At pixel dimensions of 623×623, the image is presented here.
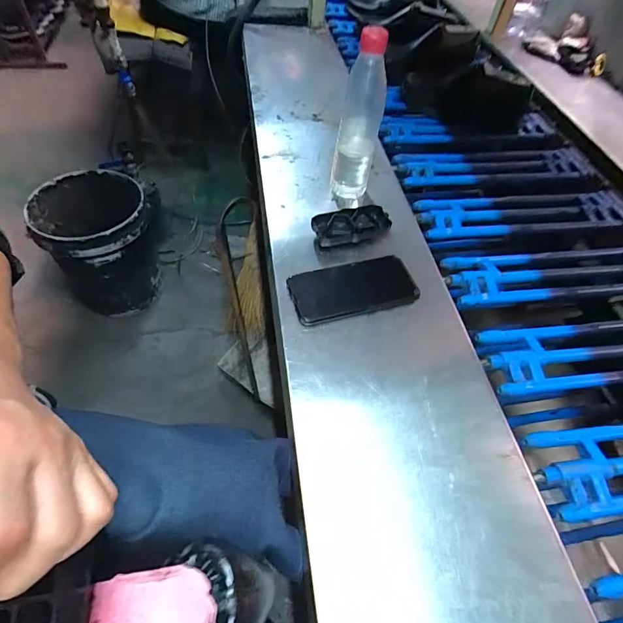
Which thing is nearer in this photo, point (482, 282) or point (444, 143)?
point (482, 282)

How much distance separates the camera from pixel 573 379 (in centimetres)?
51.6

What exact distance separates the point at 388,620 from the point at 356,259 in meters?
0.394

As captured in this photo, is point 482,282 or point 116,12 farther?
point 116,12

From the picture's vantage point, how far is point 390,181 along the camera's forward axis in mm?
724

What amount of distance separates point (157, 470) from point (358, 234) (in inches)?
15.70

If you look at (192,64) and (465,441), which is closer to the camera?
(465,441)

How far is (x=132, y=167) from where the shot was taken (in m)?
1.335

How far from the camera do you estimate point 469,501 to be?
1.240 ft

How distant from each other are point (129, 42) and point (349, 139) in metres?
1.335

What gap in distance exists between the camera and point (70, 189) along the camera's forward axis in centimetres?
118.4

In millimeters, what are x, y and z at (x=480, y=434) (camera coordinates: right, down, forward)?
(180, 131, 418)

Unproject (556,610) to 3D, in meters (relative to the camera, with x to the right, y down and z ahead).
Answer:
(0.207, 0.253, 0.331)

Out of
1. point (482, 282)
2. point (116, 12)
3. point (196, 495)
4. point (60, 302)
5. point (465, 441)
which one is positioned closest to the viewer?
point (196, 495)

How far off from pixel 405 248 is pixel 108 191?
1033 mm

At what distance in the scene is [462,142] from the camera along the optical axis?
86.0 cm

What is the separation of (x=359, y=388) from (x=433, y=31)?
3.340ft

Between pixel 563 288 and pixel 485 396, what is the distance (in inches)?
11.45

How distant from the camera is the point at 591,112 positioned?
39.98 inches

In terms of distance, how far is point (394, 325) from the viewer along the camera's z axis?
0.494m

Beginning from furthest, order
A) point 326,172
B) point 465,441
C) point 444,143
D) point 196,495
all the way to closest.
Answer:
point 444,143, point 326,172, point 465,441, point 196,495

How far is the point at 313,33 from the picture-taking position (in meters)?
1.068

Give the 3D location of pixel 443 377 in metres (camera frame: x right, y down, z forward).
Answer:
(0.153, 0.076, 0.454)
